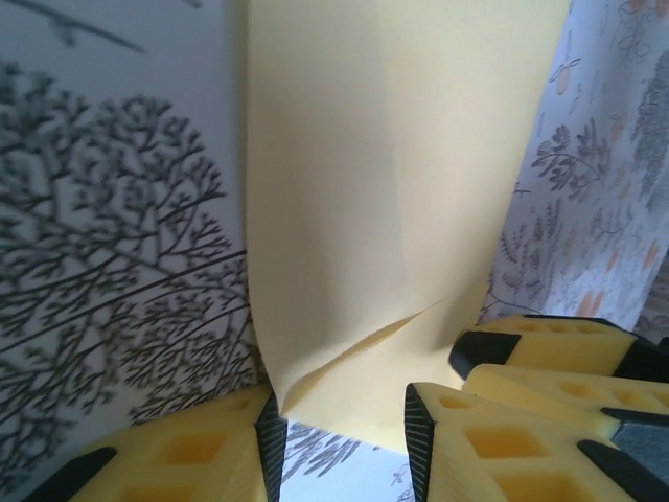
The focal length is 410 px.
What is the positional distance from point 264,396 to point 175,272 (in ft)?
0.103

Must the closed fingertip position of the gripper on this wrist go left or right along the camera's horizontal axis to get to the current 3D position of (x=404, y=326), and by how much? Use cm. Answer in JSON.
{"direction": "right", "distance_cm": 1.8}

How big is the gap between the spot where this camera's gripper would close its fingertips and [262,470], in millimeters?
28

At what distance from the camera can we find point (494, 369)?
0.407ft

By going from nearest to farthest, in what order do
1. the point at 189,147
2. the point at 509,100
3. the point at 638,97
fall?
the point at 189,147 → the point at 509,100 → the point at 638,97

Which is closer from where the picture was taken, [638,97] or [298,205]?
[298,205]

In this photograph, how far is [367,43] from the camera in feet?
0.259

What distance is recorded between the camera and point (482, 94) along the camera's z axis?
112 millimetres

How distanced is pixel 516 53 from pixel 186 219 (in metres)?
0.106

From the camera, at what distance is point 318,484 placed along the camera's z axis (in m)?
0.120

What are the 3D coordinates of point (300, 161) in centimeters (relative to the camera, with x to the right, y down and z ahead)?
(-0.7, -1.7, 7.7)

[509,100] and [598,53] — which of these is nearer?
[509,100]

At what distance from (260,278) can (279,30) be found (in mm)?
44

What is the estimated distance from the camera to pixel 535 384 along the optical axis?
115 millimetres

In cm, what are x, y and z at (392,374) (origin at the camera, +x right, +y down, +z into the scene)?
(1.7, 3.9, 12.8)

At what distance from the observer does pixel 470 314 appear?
0.156 metres

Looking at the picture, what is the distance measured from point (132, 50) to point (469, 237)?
11.0cm

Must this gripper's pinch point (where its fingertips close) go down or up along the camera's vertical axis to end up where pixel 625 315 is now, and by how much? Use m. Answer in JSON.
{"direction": "down", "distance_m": 0.039}

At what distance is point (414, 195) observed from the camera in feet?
0.345

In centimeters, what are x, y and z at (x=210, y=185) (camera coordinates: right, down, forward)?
(-2.1, -1.1, 6.7)

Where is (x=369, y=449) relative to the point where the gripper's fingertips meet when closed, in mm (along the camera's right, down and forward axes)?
(9, 31, 41)

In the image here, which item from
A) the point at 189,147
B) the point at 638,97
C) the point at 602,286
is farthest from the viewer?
the point at 602,286

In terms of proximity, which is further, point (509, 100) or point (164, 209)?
point (509, 100)

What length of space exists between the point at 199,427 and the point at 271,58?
0.064 m

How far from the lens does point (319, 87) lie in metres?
0.075

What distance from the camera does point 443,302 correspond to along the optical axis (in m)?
0.136

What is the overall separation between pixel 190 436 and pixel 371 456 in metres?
0.085
